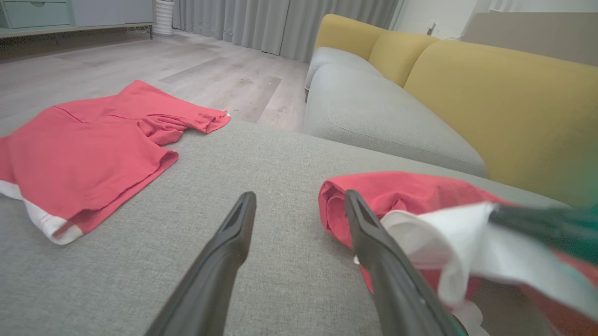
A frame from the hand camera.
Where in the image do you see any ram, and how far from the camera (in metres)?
No ram in view.
Please give distance of the spot at <119, 46> from the spot at <301, 24>.
2.35 metres.
How far does the yellow backrest at <490, 94> lie from the point of view of this shot?
0.82 metres.
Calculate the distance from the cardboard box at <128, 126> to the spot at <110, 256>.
No cardboard box in this image.
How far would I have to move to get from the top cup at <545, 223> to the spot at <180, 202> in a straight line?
Not found.
i need the depth for the spot at <393, 37>
1.97 metres.
